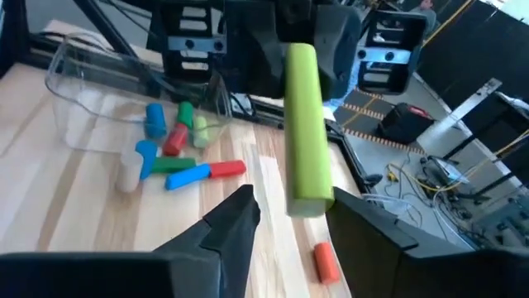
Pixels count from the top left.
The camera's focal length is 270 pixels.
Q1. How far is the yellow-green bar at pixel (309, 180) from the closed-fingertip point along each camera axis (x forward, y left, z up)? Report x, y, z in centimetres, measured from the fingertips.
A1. (-1.4, -0.4, 0.8)

